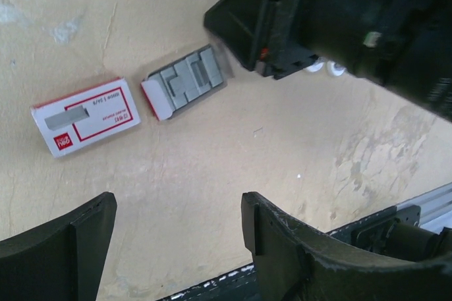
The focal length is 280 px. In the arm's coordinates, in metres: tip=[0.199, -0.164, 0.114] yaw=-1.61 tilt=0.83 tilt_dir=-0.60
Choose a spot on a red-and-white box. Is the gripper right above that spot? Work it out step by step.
Red-and-white box: at (94, 112)
Going straight down, the gripper lands at: (124, 162)
Offset right in the image ≈ -0.026 m
Offset up in the image ≈ 0.043 m
Image right, in the arm's axes = (cos(yaw), sin(yaw)) = (cos(-1.61), sin(-1.61)) = (-0.039, -0.999)
Image up, in the arm's axes = (-sin(yaw), cos(yaw)) = (0.999, -0.039)
Move = offset right * image right + offset up * image up = -0.026 * (-0.039, -0.999) + 0.043 * (0.999, -0.039) = (0.044, 0.024) m
Target = tip + move = (0.199, -0.164) + (0.044, 0.024) = (0.243, -0.140) m
Length of the move = sqrt(0.044^2 + 0.024^2) = 0.050 m
Lined up (within 0.02 m)? 0.050 >= 0.02, so no
